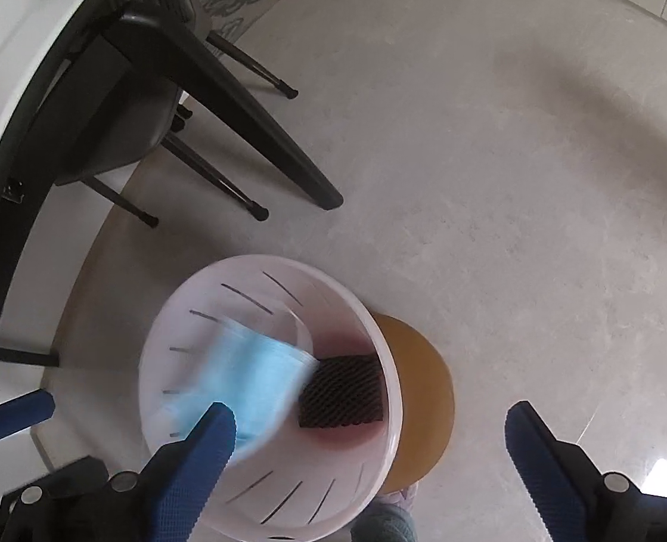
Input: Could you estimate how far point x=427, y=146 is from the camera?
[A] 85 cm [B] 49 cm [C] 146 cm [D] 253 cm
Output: A
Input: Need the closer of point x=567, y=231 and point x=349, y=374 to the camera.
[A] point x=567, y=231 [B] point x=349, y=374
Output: B
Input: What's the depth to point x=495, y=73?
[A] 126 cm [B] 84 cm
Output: B
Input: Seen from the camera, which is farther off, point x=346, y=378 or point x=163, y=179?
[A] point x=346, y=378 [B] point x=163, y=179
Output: B
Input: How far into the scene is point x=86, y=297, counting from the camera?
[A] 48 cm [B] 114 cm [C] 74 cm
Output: B
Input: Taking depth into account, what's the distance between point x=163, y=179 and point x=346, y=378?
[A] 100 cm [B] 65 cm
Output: A
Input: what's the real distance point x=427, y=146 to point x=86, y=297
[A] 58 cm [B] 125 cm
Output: B
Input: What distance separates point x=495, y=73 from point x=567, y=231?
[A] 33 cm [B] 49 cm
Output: B
